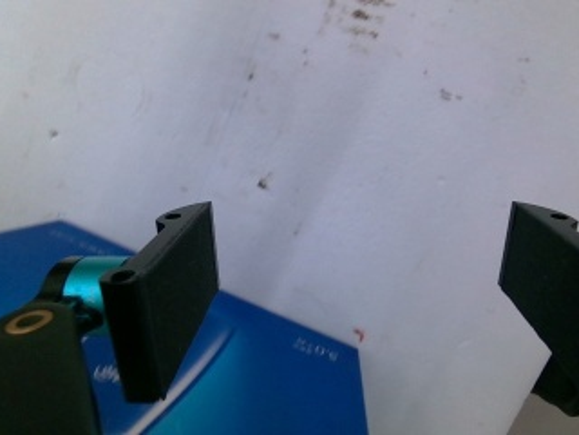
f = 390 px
Input: Does the blue carton at pixel x=259, y=361 appear deeper in the image than the surface at x=389, y=345? Write 1 for yes and 0 for no.
Output: 0
Input: Range to the surface at x=409, y=339? I need it in centimetres. Round it.
Output: Its depth is about 30 cm.
Input: How far from the camera would you say the surface at x=444, y=102 is? I need it in centimetres. Round it.
Output: About 27 cm from the camera.
Input: Using depth, how far is the surface at x=409, y=339 from the blue carton at pixel x=259, y=361? I need it in centimetres. Round it.
Output: They're about 13 cm apart.
Input: Roughly how far is the surface at x=514, y=385 from the surface at x=389, y=345 in the actual scene? I need it in centimetres. Round it.
Output: They're about 11 cm apart.
